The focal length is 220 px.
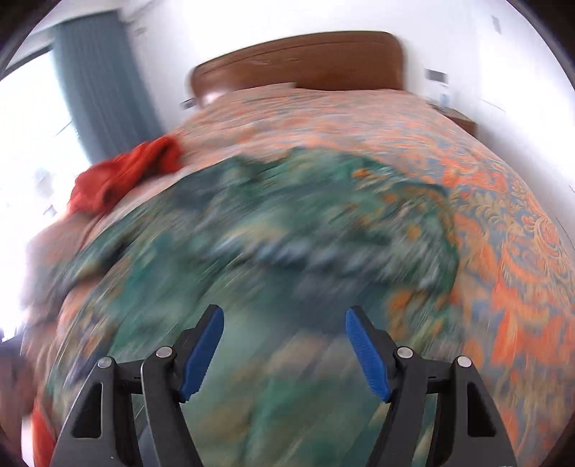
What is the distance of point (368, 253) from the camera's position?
217mm

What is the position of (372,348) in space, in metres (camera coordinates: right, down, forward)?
(0.036, 0.040, 0.076)

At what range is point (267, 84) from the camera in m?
1.418

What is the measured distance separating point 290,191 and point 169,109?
2380 mm

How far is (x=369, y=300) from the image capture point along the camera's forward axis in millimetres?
181

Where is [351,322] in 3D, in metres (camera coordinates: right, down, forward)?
(0.034, 0.038, 0.102)

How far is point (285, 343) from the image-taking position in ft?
0.552

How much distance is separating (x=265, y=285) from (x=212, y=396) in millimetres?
120

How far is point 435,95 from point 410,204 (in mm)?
1818

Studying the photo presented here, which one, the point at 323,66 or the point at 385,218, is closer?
the point at 385,218

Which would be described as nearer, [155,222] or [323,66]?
[155,222]

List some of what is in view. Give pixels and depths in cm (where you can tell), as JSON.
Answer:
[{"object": "red-orange garment", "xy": [126, 176], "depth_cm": 60.6}, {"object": "brown wooden headboard", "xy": [298, 65], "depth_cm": 125.6}, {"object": "orange-and-blue paisley bedspread", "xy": [518, 252]}, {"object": "grey curtain", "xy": [101, 79]}, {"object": "large green jacket", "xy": [273, 230], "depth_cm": 28.6}]

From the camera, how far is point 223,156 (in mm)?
612

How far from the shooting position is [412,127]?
53.7 cm

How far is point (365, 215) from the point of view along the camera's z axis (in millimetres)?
261

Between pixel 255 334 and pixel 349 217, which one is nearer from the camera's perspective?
pixel 255 334

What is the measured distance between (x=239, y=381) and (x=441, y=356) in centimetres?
16.2

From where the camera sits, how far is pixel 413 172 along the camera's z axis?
0.349 m
